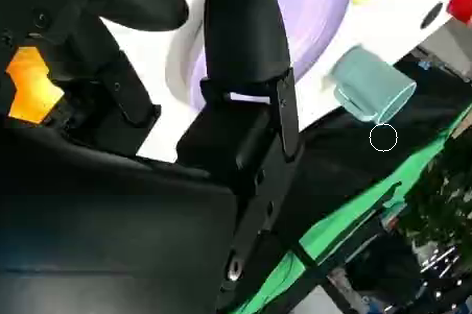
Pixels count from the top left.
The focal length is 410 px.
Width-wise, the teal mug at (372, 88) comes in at 116mm.
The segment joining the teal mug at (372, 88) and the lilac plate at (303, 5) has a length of 205mm.
